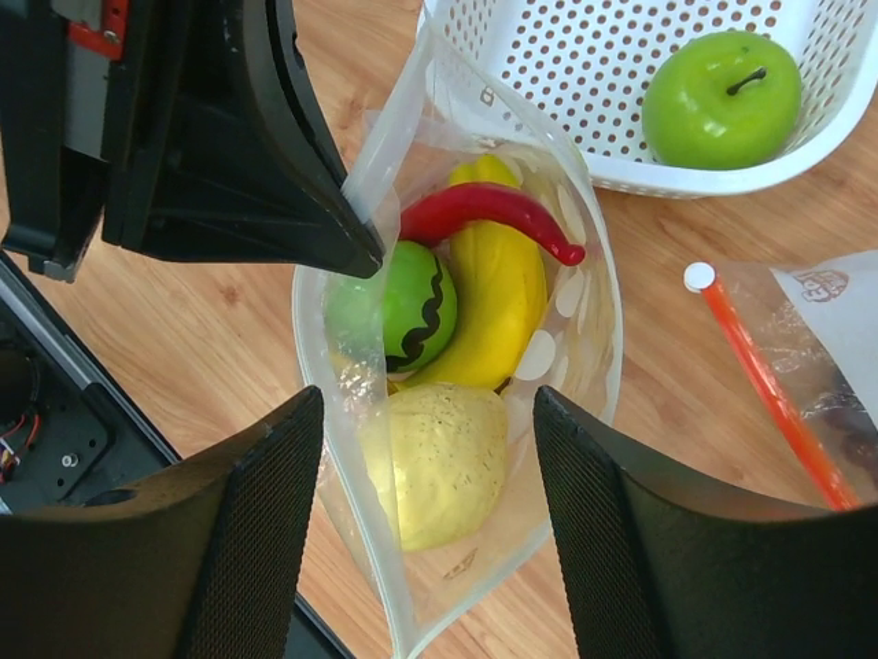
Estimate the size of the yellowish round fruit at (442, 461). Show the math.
Actual size ≈ 7.1 cm
Edges: (420, 385), (464, 538)
Apparent size = √((464 - 420)² + (538 - 385)²) = 159 px
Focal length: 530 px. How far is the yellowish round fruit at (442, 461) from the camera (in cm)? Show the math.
Depth = focal length · actual size / apparent size = 530 · 7.1 / 159 = 23.7 cm
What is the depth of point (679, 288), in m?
0.343
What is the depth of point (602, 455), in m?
0.094
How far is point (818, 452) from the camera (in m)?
0.259
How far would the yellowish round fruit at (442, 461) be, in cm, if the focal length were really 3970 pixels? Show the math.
Depth = focal length · actual size / apparent size = 3970 · 7.1 / 159 = 177.3 cm
